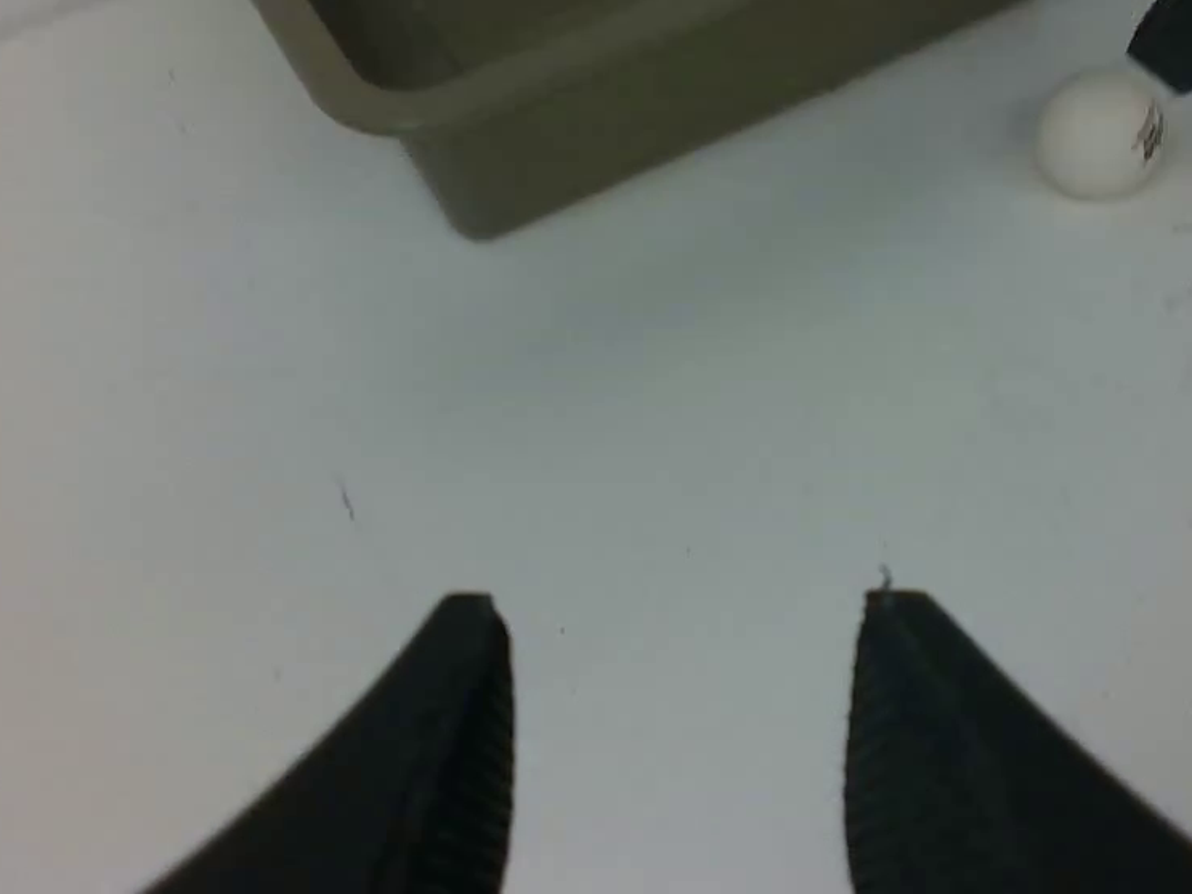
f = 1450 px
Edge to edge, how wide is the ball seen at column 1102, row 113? 1.5 inches
